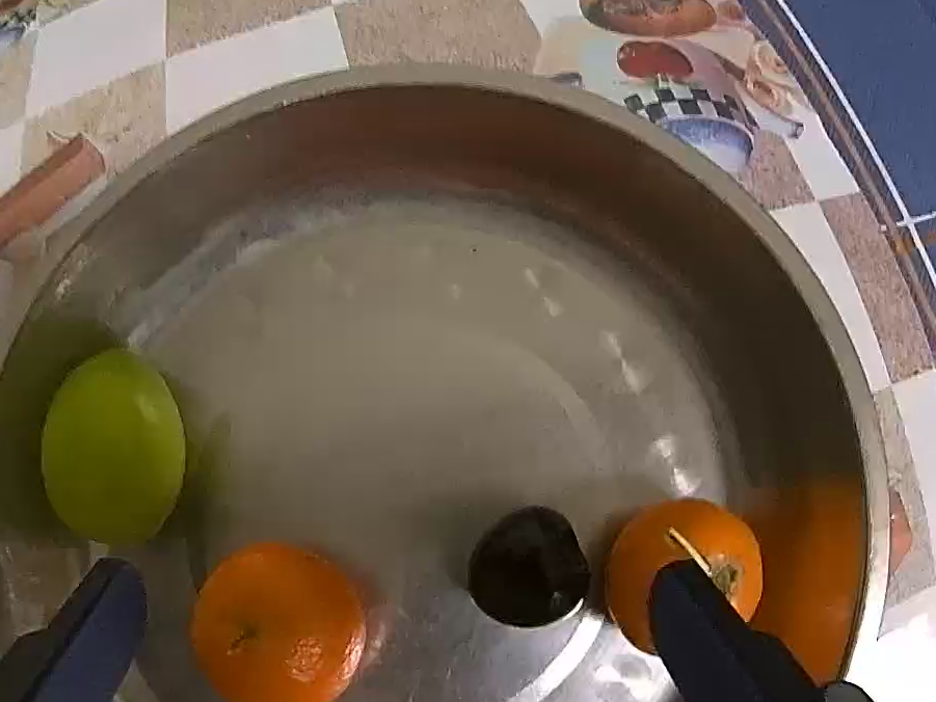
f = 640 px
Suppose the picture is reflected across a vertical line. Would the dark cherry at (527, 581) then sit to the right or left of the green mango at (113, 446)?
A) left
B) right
A
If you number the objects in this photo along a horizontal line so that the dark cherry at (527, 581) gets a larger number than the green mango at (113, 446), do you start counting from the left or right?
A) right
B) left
B
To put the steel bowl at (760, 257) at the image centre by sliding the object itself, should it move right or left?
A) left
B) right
A
